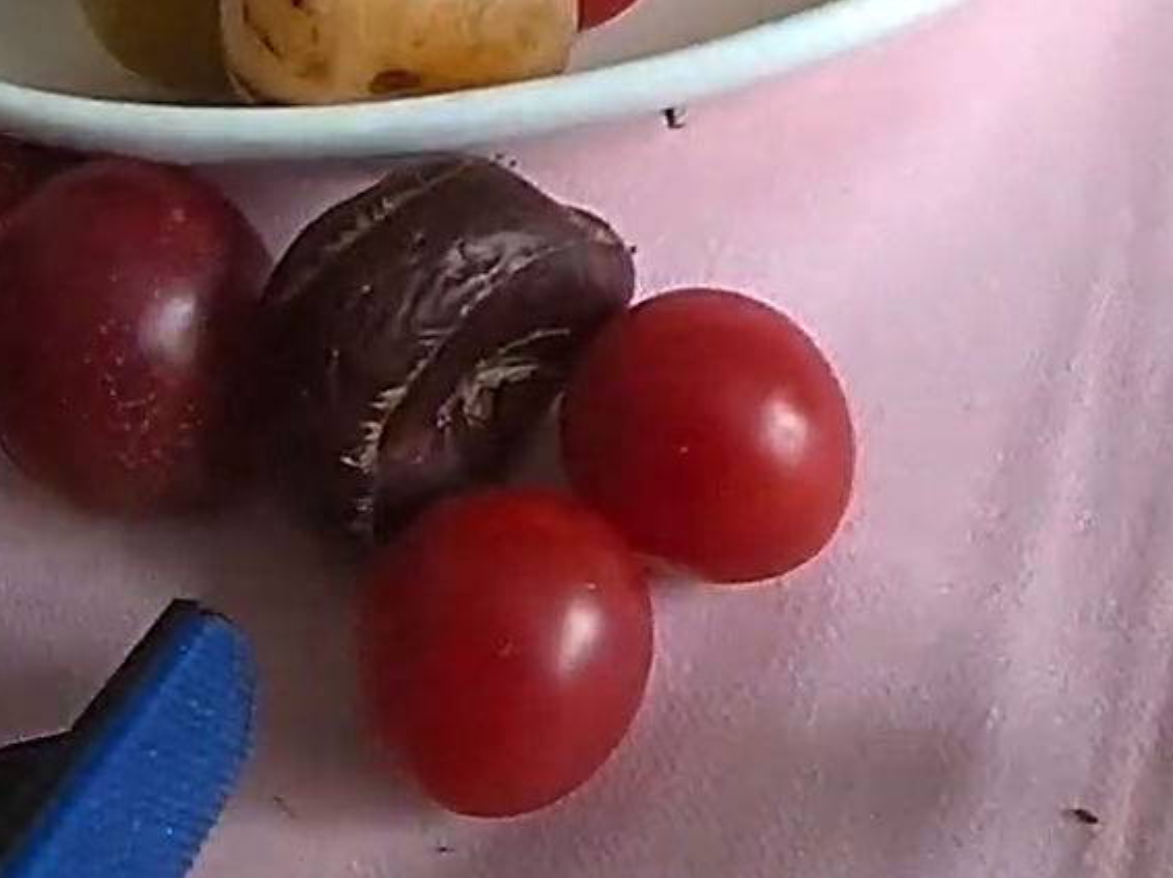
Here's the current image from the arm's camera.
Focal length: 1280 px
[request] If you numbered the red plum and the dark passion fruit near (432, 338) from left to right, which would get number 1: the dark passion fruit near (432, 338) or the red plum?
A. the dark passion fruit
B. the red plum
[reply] B
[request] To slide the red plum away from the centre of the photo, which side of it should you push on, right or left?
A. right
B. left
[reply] A
